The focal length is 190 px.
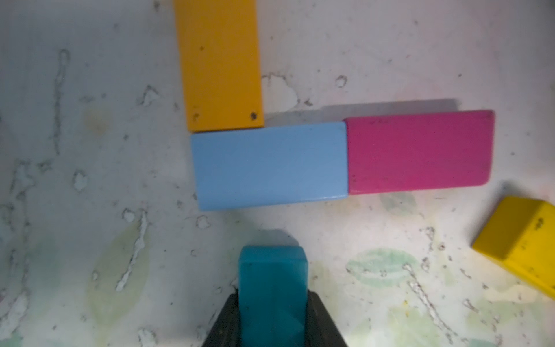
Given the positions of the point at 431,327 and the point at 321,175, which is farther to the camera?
the point at 431,327

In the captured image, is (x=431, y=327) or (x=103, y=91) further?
(x=431, y=327)

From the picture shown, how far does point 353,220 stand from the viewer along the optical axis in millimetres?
92

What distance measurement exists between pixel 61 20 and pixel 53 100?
0.030 m

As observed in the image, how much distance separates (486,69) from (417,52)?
0.107 feet

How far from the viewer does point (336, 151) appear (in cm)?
7.4

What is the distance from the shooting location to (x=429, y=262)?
97mm

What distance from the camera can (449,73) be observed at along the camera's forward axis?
0.283ft

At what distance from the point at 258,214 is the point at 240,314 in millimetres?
38

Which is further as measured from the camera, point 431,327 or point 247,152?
point 431,327

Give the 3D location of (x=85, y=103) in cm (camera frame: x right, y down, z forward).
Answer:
(-7.9, -3.1, 8.2)

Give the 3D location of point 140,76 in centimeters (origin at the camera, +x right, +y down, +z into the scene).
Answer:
(-5.5, -4.1, 8.1)

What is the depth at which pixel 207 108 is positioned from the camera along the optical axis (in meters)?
0.070

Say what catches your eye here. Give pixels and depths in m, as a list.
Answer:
- amber block [221, 66]: 0.068 m
- light blue block [270, 164]: 0.073 m
- magenta block [418, 151]: 0.075 m
- teal block [272, 276]: 0.077 m

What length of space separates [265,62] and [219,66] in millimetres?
23

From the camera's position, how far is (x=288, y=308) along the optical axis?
7.9 centimetres

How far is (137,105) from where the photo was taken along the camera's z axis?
83 mm

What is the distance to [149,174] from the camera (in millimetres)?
86
